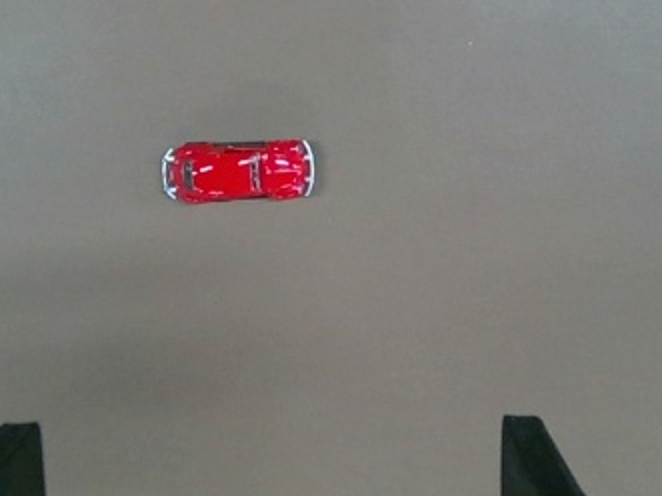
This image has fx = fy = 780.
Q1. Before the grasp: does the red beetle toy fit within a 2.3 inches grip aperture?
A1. Yes.

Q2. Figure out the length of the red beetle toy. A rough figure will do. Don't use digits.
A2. Five inches.

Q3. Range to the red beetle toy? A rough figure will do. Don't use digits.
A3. Twenty-three inches.

